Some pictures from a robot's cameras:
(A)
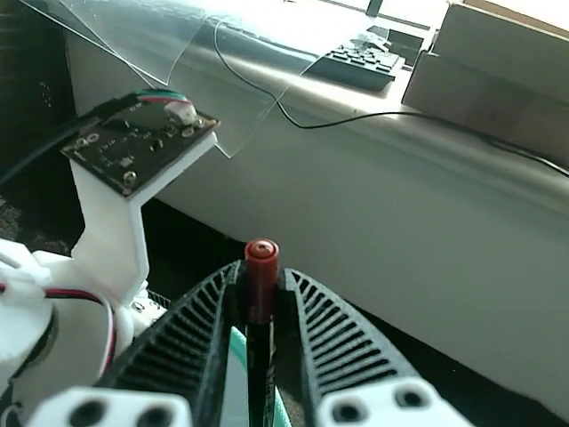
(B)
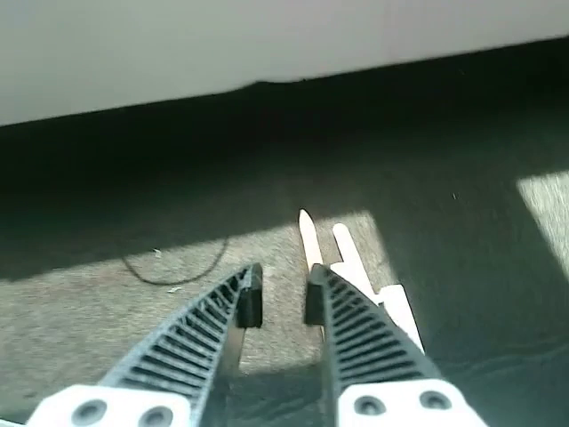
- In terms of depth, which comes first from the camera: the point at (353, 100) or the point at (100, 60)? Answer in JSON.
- {"value": "point at (100, 60)"}
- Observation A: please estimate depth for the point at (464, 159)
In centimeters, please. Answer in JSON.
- {"value_cm": 45.0}
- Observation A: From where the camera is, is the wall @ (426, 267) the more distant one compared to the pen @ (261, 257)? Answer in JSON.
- {"value": true}
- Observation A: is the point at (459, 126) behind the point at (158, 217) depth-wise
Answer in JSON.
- {"value": false}
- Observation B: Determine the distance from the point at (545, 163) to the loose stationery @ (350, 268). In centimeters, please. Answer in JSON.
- {"value_cm": 21.9}
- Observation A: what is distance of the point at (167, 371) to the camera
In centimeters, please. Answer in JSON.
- {"value_cm": 8.8}
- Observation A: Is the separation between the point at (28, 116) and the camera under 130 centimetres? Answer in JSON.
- {"value": true}
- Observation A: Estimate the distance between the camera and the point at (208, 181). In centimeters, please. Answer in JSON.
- {"value_cm": 65.9}
